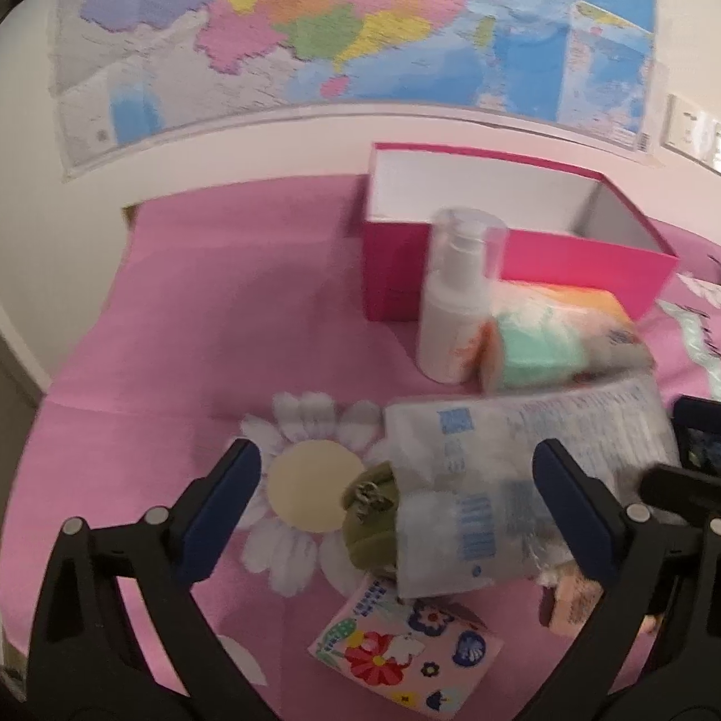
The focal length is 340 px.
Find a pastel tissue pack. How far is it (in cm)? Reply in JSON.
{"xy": [559, 339], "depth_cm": 19.5}
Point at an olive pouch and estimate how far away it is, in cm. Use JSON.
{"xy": [373, 522], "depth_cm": 12.3}
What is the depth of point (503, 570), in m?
0.101
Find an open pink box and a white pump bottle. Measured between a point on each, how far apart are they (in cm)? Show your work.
Open pink box: at (520, 267), depth ≈ 23.3 cm
White pump bottle: at (459, 311), depth ≈ 19.4 cm
Difference in the image plane ≈ 6.7 cm
Depth difference = 23.3 - 19.4 = 3.9 cm
Straight-line distance = sqrt(difference in the image plane^2 + depth difference^2) = sqrt(6.7^2 + 3.9^2) = 7.8 cm
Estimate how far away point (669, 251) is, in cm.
23.1
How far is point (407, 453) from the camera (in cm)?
12.9
